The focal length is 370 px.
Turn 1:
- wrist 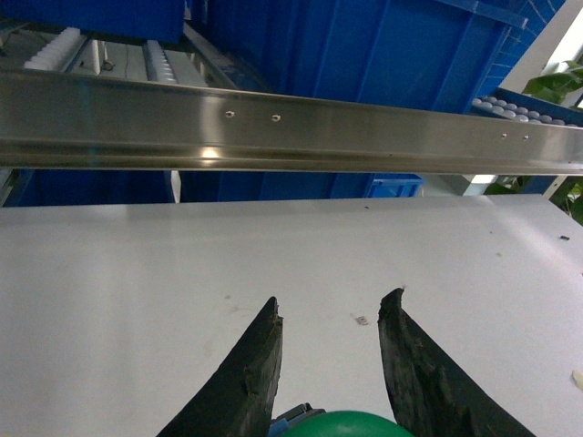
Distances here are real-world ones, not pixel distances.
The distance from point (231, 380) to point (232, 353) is 8 millimetres.
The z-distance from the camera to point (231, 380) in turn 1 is 69 millimetres.
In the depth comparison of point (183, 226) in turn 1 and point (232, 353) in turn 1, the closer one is point (232, 353) in turn 1.
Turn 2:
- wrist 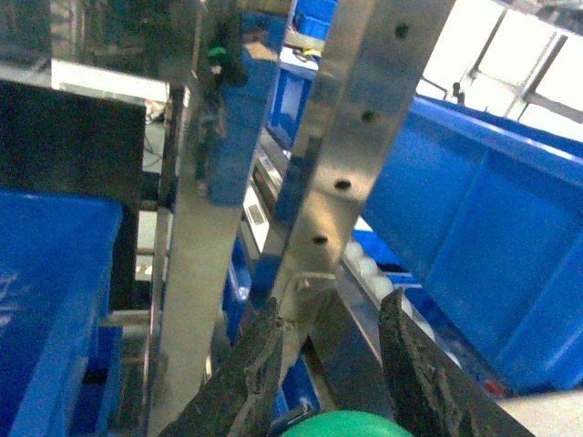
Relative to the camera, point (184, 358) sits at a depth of 258 millimetres.
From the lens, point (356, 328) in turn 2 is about 273 millimetres away.
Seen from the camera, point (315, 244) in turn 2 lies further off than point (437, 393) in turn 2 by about 206 millimetres.
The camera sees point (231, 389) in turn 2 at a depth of 68 millimetres.
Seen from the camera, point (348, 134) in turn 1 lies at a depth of 458 millimetres.
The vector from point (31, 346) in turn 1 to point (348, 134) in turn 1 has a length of 396 millimetres.
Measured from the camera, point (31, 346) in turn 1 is 326 millimetres away.
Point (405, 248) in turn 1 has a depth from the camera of 572 millimetres.
